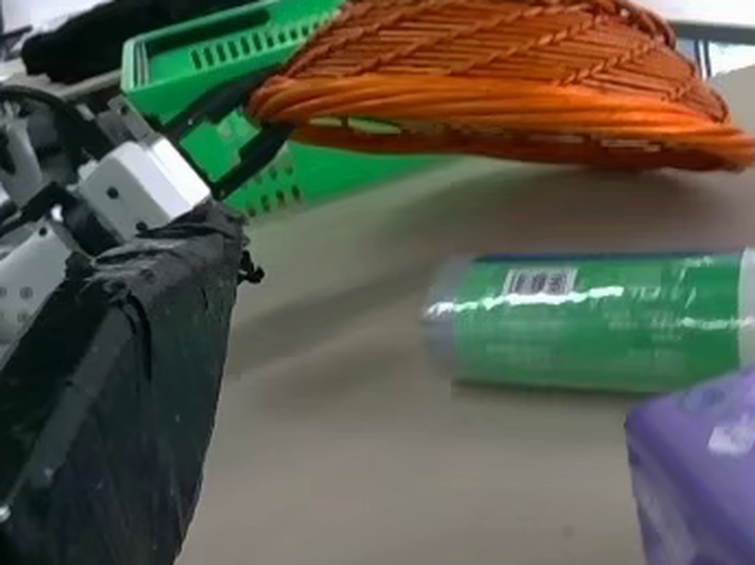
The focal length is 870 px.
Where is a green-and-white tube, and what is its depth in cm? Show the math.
Pixel: (578, 323)
Edge pixels: (606, 254), (610, 387)
Size in the image = sqrt((610 - 606)^2 + (387 - 254)^2) = 133 px
True size: about 5.0 cm
Distance from the camera = focal length * true size / size in the image = 870 * 5.0 / 133 = 32.7 cm
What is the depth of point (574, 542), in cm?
27.1
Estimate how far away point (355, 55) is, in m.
0.440
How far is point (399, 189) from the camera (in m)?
0.614
